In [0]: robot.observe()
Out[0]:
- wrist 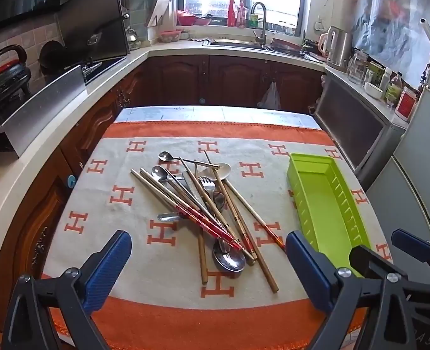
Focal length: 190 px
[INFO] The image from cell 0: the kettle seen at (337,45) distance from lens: 85.7 cm
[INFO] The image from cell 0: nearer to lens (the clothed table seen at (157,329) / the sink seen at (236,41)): the clothed table
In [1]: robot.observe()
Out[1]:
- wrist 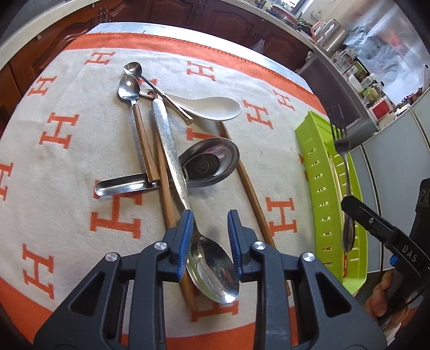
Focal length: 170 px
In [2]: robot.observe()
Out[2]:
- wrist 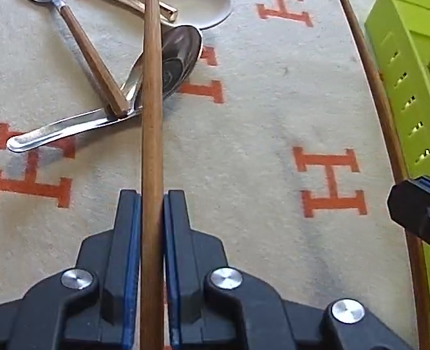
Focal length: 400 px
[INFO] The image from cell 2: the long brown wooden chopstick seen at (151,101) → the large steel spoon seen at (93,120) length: 8.6 cm
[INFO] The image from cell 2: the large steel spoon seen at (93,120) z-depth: 20.9 cm
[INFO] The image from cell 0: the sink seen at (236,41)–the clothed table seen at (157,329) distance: 160.3 cm
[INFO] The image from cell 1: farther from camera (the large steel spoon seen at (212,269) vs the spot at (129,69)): the spot at (129,69)
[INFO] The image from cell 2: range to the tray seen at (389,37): 27.1 cm
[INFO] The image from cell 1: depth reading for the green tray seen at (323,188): 18.6 cm
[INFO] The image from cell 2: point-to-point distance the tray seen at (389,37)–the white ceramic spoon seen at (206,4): 14.5 cm
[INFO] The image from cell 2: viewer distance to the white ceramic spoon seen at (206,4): 24.2 cm
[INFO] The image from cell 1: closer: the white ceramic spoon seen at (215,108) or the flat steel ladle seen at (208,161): the flat steel ladle
